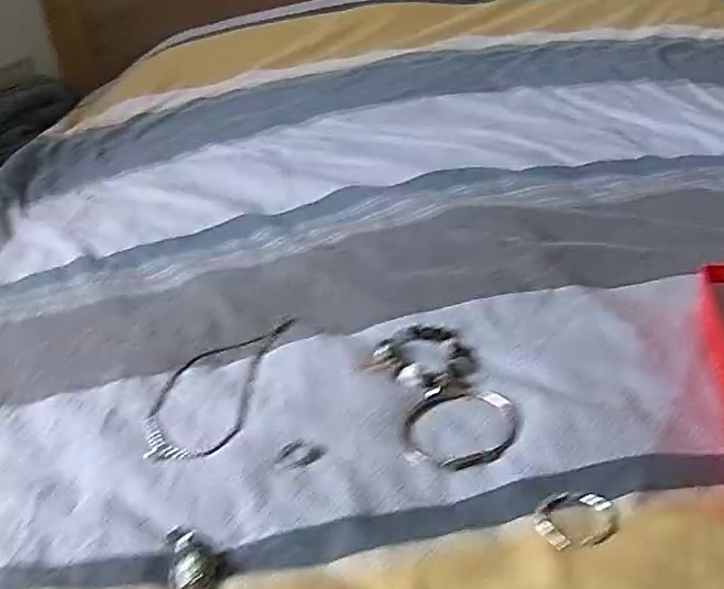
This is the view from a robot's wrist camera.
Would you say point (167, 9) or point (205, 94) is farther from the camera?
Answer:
Point (167, 9) is further.
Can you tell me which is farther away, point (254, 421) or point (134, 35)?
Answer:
I'd go with point (134, 35).
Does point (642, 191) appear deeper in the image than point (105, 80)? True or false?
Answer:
False.
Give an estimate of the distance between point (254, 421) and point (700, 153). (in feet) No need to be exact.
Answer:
Looks like 2 feet.
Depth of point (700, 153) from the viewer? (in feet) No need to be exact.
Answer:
Close to 2 feet.
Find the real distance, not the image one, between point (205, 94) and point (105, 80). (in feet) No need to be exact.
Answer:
I'd say 2 feet.
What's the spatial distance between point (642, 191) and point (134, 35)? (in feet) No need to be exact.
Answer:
Looks like 5 feet.
